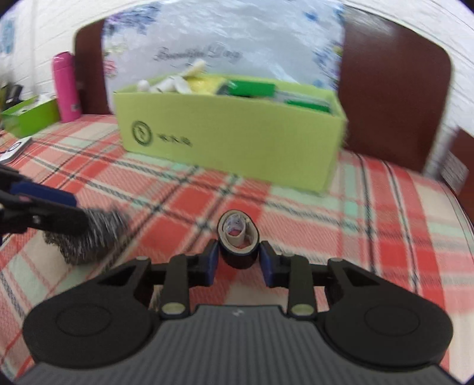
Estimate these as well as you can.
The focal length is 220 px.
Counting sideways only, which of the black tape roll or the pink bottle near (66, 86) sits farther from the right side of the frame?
The pink bottle.
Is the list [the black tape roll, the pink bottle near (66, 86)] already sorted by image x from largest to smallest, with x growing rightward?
Yes.
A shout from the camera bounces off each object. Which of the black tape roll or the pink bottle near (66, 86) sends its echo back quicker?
The black tape roll.
